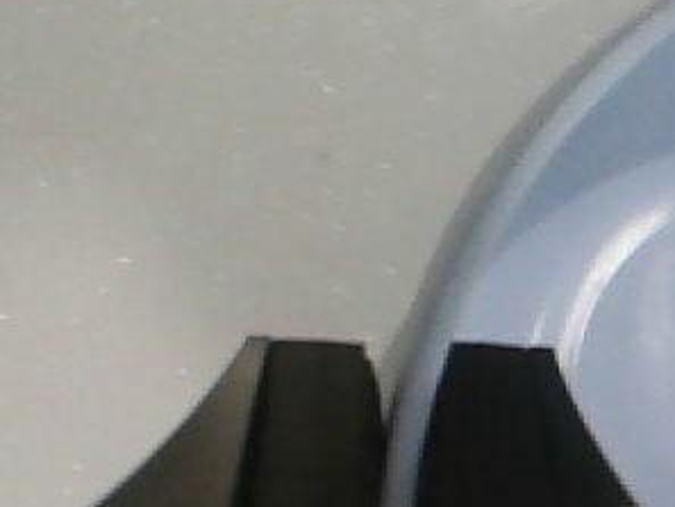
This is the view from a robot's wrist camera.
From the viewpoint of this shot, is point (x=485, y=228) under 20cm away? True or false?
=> True
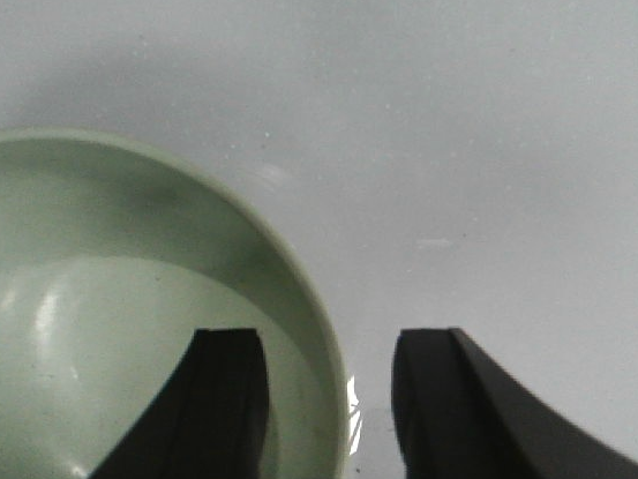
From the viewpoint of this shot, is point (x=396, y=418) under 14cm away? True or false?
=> True
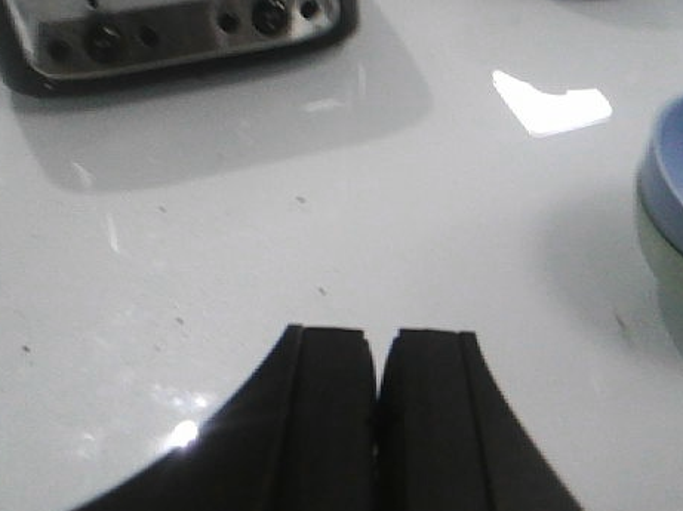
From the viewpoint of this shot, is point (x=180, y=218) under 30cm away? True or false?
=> False
